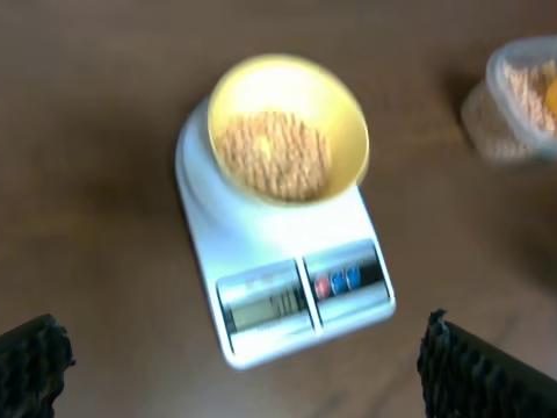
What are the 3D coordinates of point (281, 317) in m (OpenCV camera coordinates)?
(0.002, 0.082, 0.288)

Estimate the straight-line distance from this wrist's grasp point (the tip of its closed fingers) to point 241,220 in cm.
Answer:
19.3

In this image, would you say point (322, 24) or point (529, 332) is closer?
point (529, 332)

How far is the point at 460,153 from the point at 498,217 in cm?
7.7

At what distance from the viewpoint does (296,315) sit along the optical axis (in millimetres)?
292

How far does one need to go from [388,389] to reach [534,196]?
273 mm

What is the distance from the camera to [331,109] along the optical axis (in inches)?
12.06

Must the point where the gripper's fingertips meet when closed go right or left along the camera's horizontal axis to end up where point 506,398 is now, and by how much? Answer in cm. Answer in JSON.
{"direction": "right", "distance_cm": 5.1}

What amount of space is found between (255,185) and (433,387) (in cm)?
19.5

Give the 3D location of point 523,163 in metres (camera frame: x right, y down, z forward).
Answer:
(0.273, -0.051, 0.442)

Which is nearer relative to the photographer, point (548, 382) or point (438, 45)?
point (548, 382)

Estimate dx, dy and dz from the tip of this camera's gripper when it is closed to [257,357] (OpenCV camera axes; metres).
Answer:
(-0.007, 0.075, 0.181)

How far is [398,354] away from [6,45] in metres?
0.432

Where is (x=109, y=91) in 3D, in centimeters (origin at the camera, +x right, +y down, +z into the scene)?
(-15.1, -10.5, 32.5)

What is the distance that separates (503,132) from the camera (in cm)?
38.5

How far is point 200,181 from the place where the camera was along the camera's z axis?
0.930 feet

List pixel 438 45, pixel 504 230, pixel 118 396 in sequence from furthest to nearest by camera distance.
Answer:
1. pixel 438 45
2. pixel 504 230
3. pixel 118 396

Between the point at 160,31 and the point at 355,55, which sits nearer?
the point at 160,31

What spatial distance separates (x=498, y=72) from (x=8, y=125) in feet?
1.436

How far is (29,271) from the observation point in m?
0.260

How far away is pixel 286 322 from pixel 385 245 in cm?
12.6

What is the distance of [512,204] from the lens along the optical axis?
0.417m

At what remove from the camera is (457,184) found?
40.5 centimetres

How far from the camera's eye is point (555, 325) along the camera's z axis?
38.1cm

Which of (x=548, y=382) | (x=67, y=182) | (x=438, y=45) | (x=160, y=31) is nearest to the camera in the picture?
(x=548, y=382)

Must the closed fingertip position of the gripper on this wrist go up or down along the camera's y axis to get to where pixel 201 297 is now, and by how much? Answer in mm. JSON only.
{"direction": "down", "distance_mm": 35}

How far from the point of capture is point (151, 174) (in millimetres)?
311
